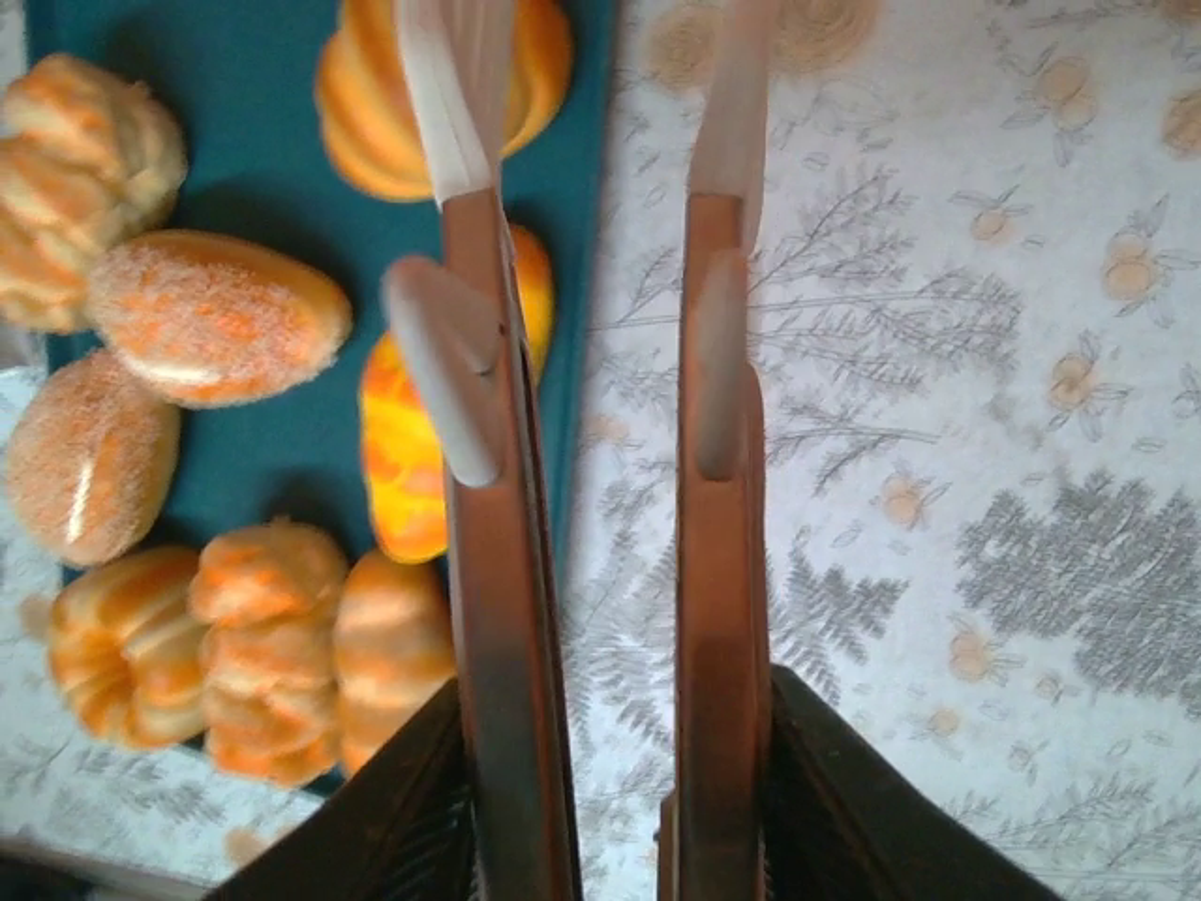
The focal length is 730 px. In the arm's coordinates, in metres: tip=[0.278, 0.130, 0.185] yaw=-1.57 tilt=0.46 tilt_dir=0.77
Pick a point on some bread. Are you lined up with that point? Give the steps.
Bread: pixel (94, 445)
Going straight down, the gripper lands at: (618, 702)
Gap right in the image ~ -0.265 m
Gap up in the image ~ 0.011 m
Image right, in the arm's axes = (cos(yaw), sin(yaw)) = (cos(-1.57), sin(-1.57)) = (0.001, -1.000)
Image up, in the arm's axes = (-sin(yaw), cos(yaw)) = (1.000, 0.001)
Move = gap right * image right + gap up * image up = -0.265 * (0.001, -1.000) + 0.011 * (1.000, 0.001) = (0.011, 0.265) m
Target = tip + move = (0.278, 0.130) + (0.011, 0.265) = (0.289, 0.395) m
Distance to move = sqrt(0.011**2 + 0.265**2) = 0.265 m
Lined up (within 0.02 m)? 0.265 >= 0.02, so no
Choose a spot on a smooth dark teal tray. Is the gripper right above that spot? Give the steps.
Smooth dark teal tray: pixel (231, 64)
Going straight down, the gripper lands at: (618, 702)
Gap right in the image ~ -0.216 m
Gap up in the image ~ 0.163 m
Image right, in the arm's axes = (cos(yaw), sin(yaw)) = (cos(-1.57), sin(-1.57)) = (0.001, -1.000)
Image up, in the arm's axes = (-sin(yaw), cos(yaw)) = (1.000, 0.001)
Move = gap right * image right + gap up * image up = -0.216 * (0.001, -1.000) + 0.163 * (1.000, 0.001) = (0.163, 0.216) m
Target = tip + move = (0.278, 0.130) + (0.163, 0.216) = (0.441, 0.346) m
Distance to move = sqrt(0.163**2 + 0.216**2) = 0.271 m
Lined up (within 0.02 m)? 0.271 >= 0.02, so no
